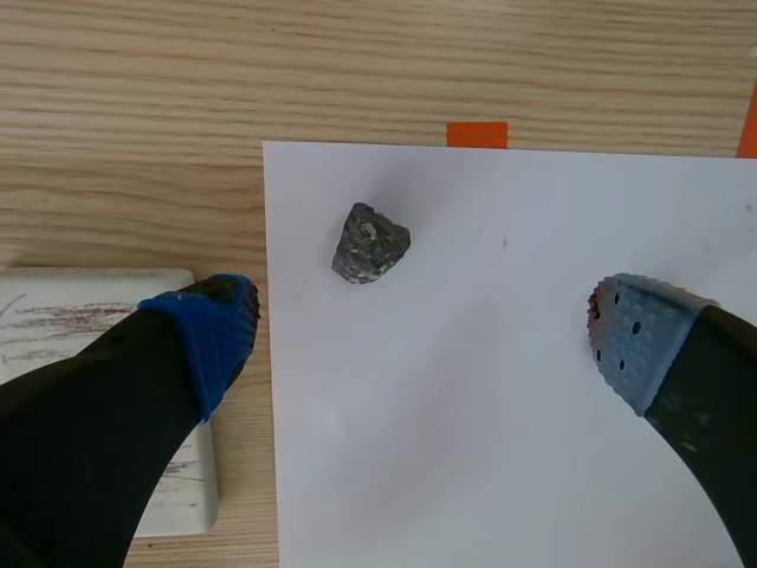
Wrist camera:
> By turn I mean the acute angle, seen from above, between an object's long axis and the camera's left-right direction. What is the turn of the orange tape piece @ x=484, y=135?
1°.
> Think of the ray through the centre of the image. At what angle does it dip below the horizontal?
72°.
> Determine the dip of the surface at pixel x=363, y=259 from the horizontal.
25°.
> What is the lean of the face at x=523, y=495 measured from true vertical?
90°.
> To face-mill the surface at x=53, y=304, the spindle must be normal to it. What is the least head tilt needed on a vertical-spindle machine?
3°.
